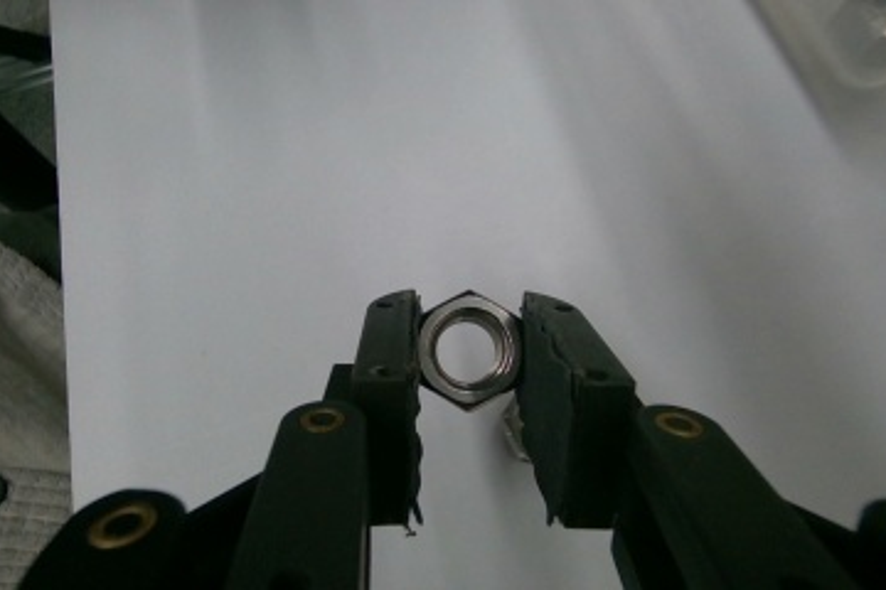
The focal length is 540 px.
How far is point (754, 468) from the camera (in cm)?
6.1
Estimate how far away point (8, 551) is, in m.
0.211
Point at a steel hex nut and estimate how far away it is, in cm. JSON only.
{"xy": [468, 308], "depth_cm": 9.9}
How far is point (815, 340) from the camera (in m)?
0.133
